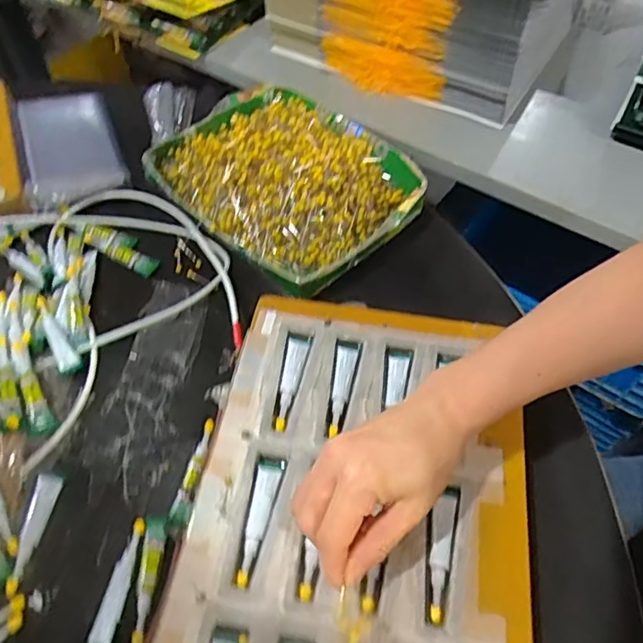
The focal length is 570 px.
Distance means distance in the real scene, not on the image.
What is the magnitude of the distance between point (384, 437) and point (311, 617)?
0.127 meters

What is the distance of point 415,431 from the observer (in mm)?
329

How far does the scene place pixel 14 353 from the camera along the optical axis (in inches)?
18.94

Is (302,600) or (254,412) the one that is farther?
(254,412)

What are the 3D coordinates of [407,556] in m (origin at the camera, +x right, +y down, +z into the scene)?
(0.056, 0.154, 0.371)

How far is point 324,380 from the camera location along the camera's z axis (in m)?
0.452

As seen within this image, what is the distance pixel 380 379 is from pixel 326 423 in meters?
0.061

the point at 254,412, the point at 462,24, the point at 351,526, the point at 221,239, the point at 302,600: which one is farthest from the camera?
the point at 462,24

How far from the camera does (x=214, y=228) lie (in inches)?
22.05

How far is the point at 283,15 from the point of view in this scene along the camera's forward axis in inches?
28.99

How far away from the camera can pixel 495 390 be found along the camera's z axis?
344 millimetres

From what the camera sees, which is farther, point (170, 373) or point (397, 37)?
point (397, 37)

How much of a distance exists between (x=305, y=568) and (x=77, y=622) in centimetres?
15.9

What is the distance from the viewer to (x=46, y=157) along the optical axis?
62.6 centimetres

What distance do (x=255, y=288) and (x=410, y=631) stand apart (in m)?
0.330

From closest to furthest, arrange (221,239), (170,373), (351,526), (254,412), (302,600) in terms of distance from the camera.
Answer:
(351,526), (302,600), (254,412), (170,373), (221,239)

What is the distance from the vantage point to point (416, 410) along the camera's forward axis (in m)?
0.341

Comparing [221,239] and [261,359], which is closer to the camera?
[261,359]

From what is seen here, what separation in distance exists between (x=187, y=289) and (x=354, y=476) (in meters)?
0.305

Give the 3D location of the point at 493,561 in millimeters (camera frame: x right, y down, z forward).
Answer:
(113, 158, 373)

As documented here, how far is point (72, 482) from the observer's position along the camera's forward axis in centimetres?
43.7

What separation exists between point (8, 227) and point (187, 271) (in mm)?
192

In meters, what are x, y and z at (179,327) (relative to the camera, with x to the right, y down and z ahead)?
(-0.130, 0.006, 0.521)
